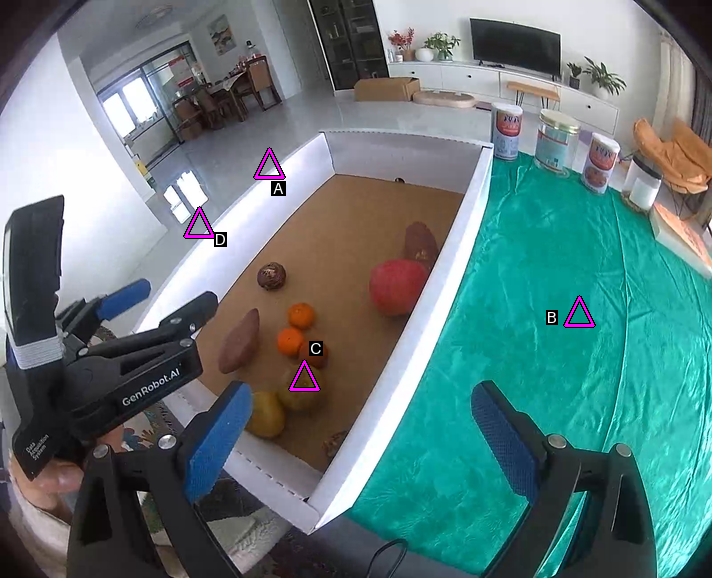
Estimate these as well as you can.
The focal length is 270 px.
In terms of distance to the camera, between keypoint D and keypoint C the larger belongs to keypoint D.
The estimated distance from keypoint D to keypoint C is 1.89 m.
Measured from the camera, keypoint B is 0.26 m away.
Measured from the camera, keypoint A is 1.87 m away.
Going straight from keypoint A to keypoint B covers 2.20 m.
